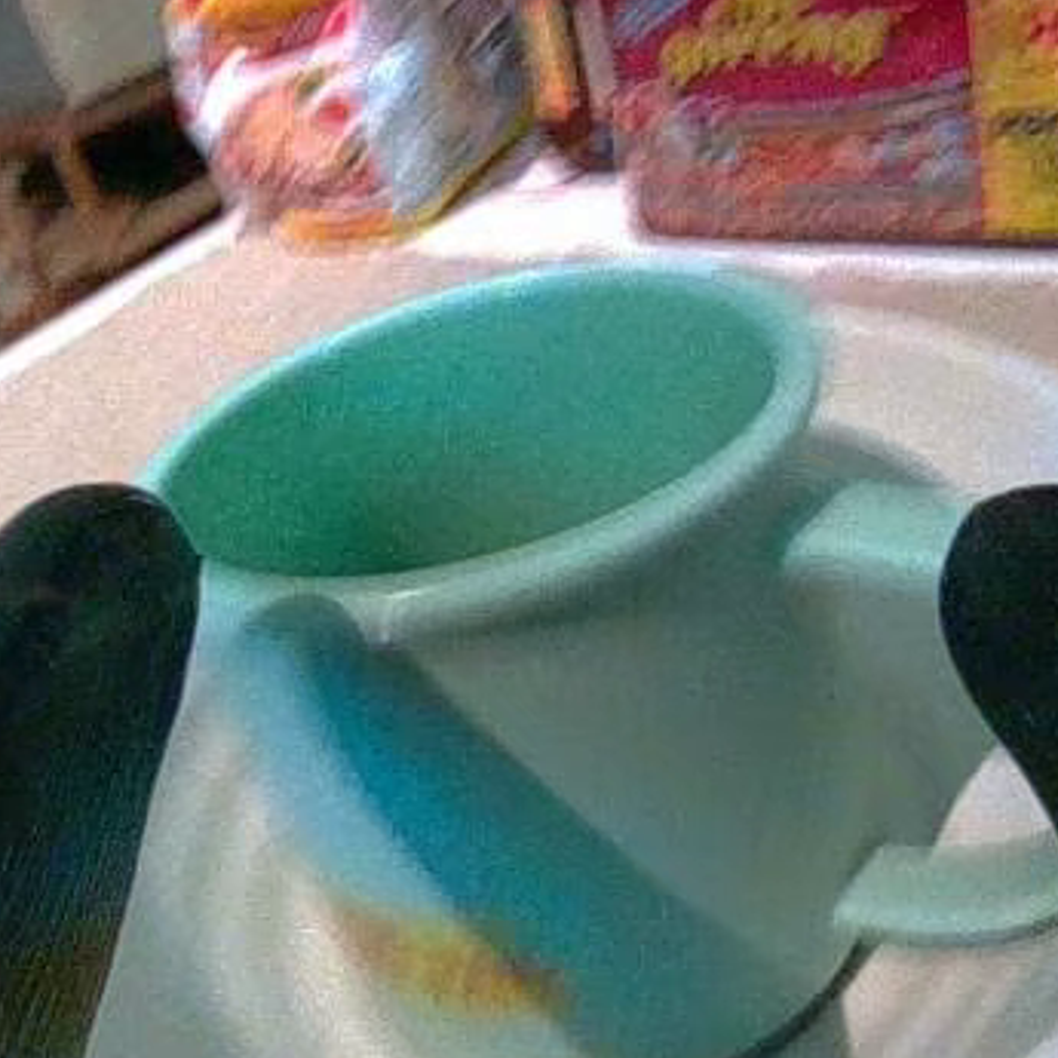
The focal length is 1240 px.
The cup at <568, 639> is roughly 79 mm across.
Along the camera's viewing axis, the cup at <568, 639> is 112 mm out.
